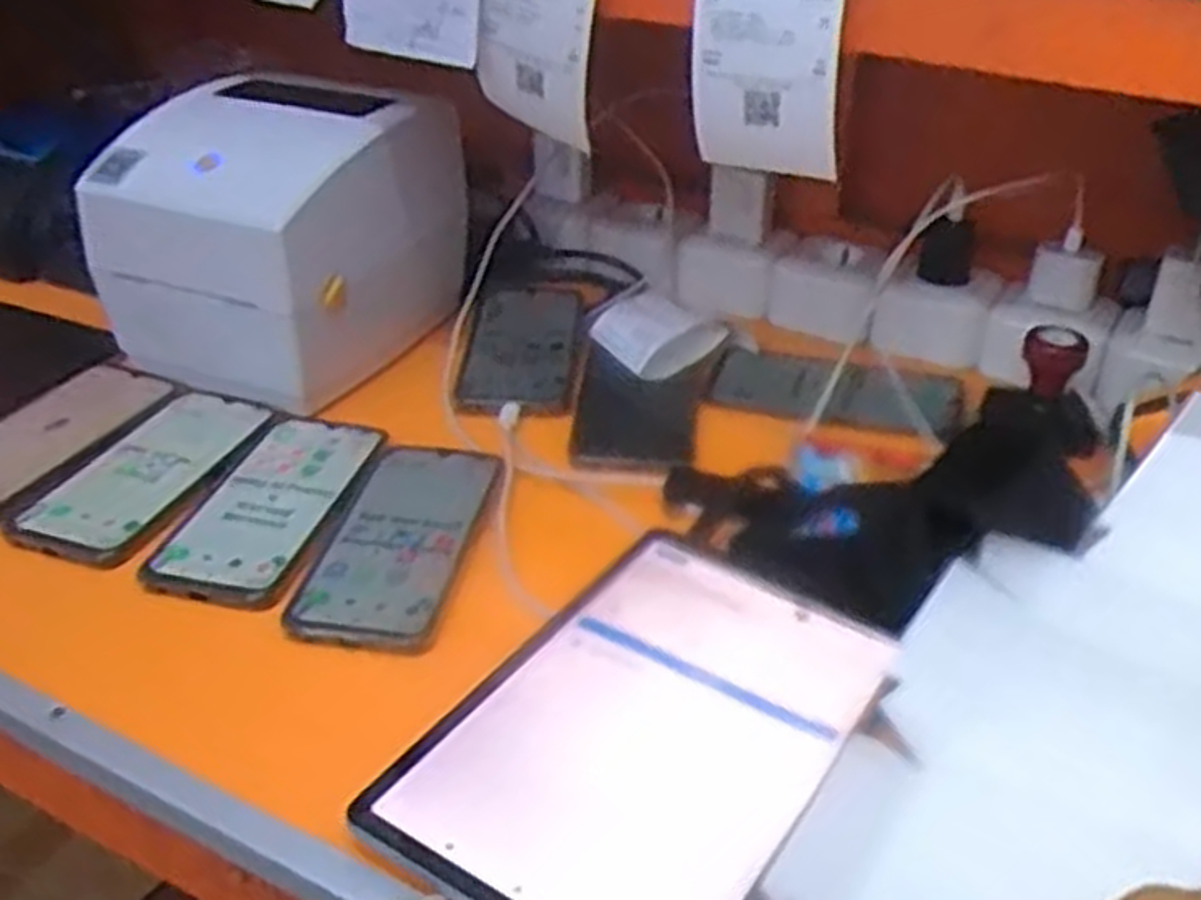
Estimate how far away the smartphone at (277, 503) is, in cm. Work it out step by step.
Edge pixels: (354, 425), (191, 597)
Actual size parallel to the image plane ≈ 14.2 cm
Size in pixels = sqrt((354 - 191)^2 + (597 - 425)^2) = 237 px
Focal length ≈ 1160 px
Depth = focal length * actual size / size in pixels = 1160 * 14.2 / 237 = 69.5 cm
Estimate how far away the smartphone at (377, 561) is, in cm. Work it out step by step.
Edge pixels: (431, 448), (348, 646)
Actual size parallel to the image plane ≈ 12.2 cm
Size in pixels = sqrt((431 - 348)^2 + (646 - 448)^2) = 215 px
Depth = focal length * actual size / size in pixels = 1160 * 12.2 / 215 = 65.8 cm
